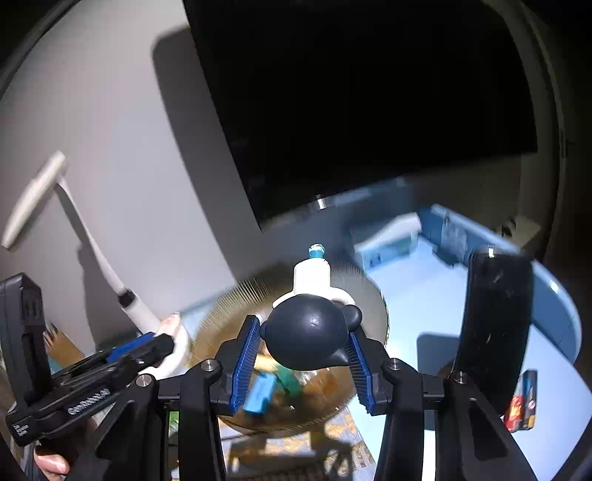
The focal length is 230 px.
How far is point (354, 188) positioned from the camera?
1.029 feet

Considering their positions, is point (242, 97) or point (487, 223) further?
point (487, 223)

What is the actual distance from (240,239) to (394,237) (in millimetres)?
286

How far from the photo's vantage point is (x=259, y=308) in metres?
0.379

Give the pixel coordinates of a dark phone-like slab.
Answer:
[496,326]

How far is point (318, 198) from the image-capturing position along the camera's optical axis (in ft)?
1.014

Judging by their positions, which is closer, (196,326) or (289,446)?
(289,446)

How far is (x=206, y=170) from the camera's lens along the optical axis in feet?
1.120

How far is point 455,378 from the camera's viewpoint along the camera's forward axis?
63 millimetres

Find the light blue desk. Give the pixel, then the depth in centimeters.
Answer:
(437, 296), 32.0 centimeters

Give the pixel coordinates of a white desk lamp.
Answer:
[35,192]

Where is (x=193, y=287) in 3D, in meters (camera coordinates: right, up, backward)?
(-0.218, -0.052, -0.438)

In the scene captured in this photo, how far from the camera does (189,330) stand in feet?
1.362

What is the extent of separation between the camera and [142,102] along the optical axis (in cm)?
24.4

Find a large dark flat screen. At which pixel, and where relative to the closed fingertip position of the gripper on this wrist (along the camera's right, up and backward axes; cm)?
(363,96), offset (8.9, 26.6, -11.6)

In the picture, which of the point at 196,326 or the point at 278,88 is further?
the point at 196,326

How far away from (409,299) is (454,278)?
0.321 ft

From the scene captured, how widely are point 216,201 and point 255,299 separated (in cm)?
18.3

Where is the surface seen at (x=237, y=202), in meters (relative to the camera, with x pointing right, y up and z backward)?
(-0.108, 0.106, -0.384)

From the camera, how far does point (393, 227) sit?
1.267 ft

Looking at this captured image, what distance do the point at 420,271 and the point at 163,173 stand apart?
49.0 cm
